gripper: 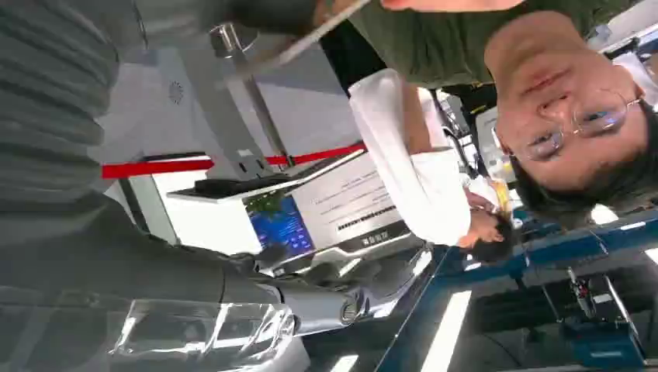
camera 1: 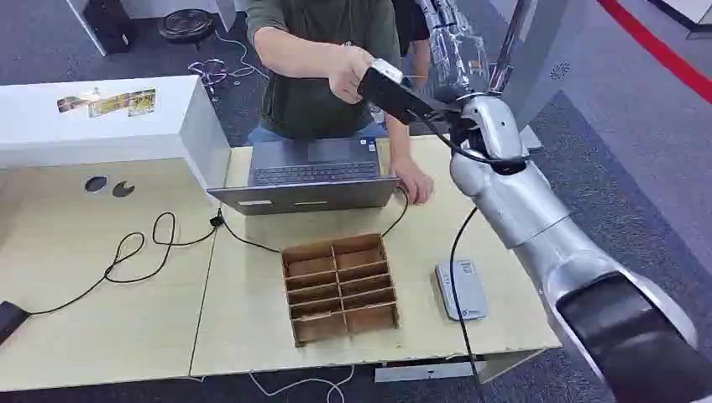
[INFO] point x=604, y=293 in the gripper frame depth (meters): 1.5
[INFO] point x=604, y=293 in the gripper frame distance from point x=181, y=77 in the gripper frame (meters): 2.0
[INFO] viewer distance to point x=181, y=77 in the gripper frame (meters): 1.3
